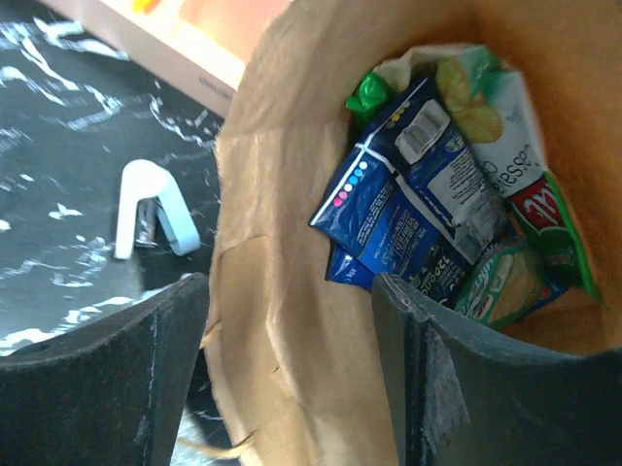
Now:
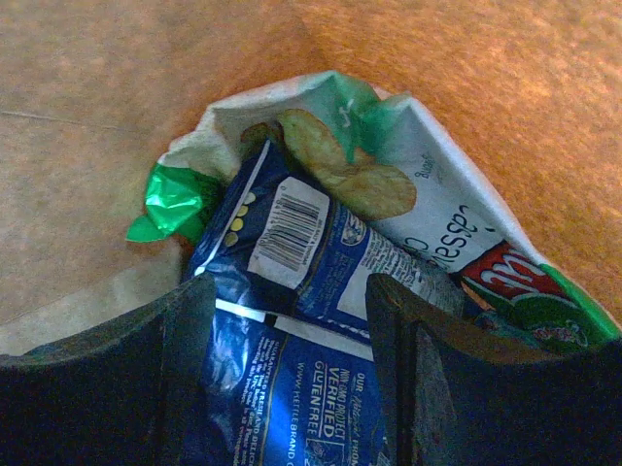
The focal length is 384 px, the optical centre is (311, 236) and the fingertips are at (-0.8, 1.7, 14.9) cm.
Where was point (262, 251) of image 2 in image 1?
[404, 137]
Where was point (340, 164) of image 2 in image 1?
[464, 99]
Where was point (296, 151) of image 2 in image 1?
[440, 84]
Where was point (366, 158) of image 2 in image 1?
[481, 99]
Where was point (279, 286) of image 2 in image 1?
[404, 160]
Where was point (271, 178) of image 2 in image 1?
[422, 96]
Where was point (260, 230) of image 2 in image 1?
[407, 124]
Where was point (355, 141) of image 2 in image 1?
[479, 87]
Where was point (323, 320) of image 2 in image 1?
[417, 189]
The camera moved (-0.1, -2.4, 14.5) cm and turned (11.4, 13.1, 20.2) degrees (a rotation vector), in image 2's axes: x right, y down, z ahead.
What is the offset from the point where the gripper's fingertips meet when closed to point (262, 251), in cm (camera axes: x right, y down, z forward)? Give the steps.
Match in image 1: (404, 137)
Lens distortion: too large to triangulate
Depth by eye ~ 16.6 cm
Right of the camera = (x - centre x) * depth / focal length = (262 - 311) * 16.6 / 384 = -2.1 cm
Down from the camera = (y - centre y) * depth / focal length = (251 - 236) * 16.6 / 384 = 0.6 cm
From the fingertips = (right, down, depth) - fingertips = (-2.1, 0.6, 16.6) - (-0.8, 1.7, 14.9) = (-1.3, -1.1, 1.7) cm
Between the fingers? no
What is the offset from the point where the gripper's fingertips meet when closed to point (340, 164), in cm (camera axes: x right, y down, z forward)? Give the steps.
Match in image 1: (464, 99)
Lens distortion: too large to triangulate
Depth by eye ~ 18.2 cm
Right of the camera = (x - centre x) * depth / focal length = (340 - 311) * 18.2 / 384 = 1.4 cm
Down from the camera = (y - centre y) * depth / focal length = (164 - 236) * 18.2 / 384 = -3.4 cm
From the fingertips = (right, down, depth) - fingertips = (1.4, -3.4, 18.2) - (-0.8, 1.7, 14.9) = (2.2, -5.1, 3.3) cm
Between the fingers? no
